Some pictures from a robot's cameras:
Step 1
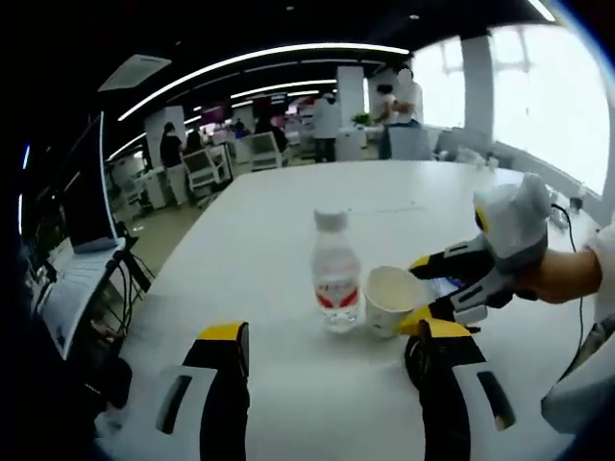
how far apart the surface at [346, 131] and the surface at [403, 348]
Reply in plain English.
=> Somewhere around 10 feet.
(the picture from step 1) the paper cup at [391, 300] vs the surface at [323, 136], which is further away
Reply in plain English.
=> The surface at [323, 136] is the more distant one.
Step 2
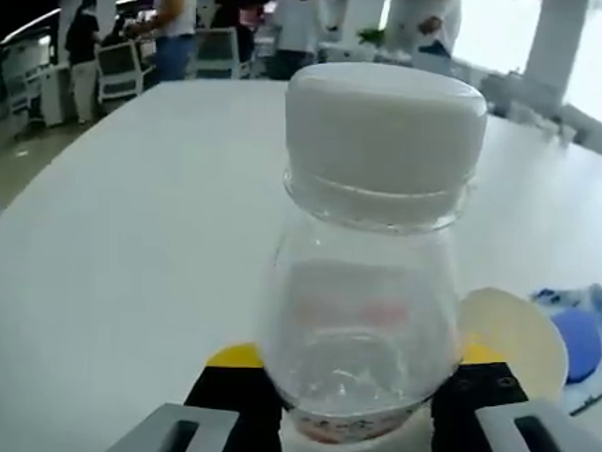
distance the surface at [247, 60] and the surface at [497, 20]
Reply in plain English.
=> 10 feet or so.
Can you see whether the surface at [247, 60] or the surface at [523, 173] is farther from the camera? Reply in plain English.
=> I'd go with the surface at [247, 60].
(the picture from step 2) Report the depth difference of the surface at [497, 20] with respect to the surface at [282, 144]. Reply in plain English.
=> That's about 6 feet.
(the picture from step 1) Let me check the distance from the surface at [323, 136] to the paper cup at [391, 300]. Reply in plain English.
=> Looks like 9 feet.
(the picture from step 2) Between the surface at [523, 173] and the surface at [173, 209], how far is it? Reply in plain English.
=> approx 2 feet
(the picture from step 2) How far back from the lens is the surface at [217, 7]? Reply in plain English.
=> Maybe 7 feet.
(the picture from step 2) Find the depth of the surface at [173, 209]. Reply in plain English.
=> 1 foot from the camera.
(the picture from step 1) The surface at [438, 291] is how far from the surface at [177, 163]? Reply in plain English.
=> 11 feet or so.
